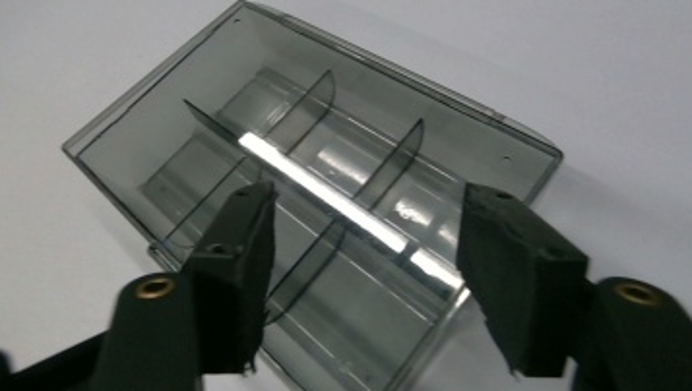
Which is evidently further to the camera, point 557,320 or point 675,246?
point 675,246

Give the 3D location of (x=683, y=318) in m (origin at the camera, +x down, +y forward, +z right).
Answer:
(0.018, 0.065, 0.049)

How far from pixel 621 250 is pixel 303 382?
0.481 feet

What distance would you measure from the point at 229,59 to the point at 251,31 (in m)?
0.02

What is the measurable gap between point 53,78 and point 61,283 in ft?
0.56

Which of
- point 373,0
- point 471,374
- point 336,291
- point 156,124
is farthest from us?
point 373,0

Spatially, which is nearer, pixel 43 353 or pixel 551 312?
pixel 551 312

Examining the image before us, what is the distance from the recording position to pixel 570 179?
201 millimetres

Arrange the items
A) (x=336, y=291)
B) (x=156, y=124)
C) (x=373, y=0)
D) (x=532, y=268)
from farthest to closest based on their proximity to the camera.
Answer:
(x=373, y=0)
(x=156, y=124)
(x=336, y=291)
(x=532, y=268)

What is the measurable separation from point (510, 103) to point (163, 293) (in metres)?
0.21

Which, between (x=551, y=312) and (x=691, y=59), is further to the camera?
(x=691, y=59)

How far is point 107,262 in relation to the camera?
0.23 m

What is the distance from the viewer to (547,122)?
0.22m

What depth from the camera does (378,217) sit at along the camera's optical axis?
20.9cm

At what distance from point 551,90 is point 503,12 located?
2.48 inches

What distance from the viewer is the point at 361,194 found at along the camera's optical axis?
0.22 metres

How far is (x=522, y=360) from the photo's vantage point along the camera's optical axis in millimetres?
79

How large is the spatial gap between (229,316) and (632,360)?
0.193 feet

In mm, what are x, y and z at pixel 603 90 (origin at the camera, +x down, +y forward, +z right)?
(-54, 218, 131)

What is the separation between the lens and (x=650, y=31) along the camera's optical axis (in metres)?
0.23

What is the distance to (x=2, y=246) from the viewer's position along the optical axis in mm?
243

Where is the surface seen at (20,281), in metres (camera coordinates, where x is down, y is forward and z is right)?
(0.049, 0.230, -0.186)

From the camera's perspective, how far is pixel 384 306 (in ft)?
0.63
